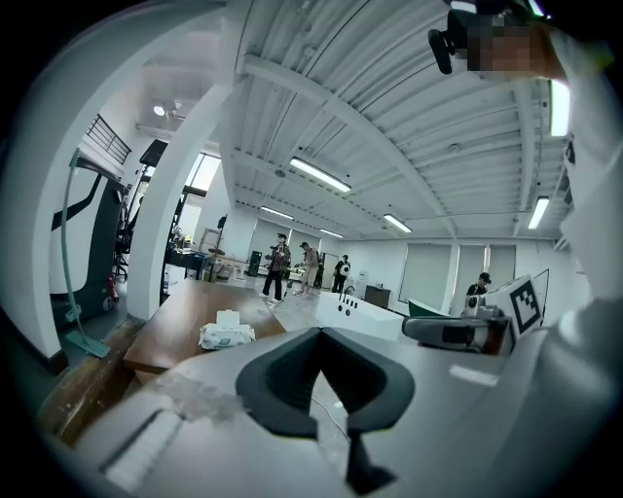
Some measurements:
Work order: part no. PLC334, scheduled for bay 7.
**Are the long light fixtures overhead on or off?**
On

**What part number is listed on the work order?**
Part no. PLC334

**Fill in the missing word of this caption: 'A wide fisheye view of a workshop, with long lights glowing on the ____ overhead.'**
Ceiling

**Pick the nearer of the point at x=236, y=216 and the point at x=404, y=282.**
The point at x=404, y=282.

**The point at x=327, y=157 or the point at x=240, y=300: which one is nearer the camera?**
The point at x=240, y=300.

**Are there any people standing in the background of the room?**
Yes, several people are standing in the background.

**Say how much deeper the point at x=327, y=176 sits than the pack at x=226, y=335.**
1.83 metres.

